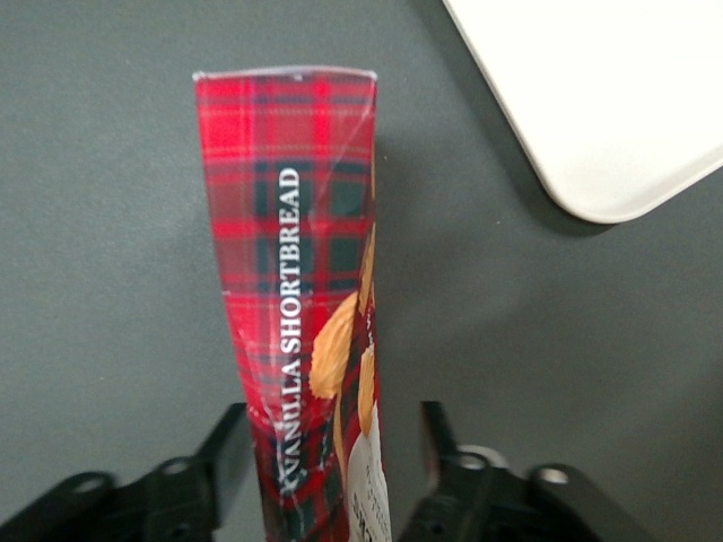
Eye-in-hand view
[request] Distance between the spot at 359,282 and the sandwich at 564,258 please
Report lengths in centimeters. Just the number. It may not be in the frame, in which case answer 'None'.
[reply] None
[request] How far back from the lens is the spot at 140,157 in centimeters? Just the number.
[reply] 18.9
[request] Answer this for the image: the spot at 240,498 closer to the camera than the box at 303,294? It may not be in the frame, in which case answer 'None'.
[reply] no
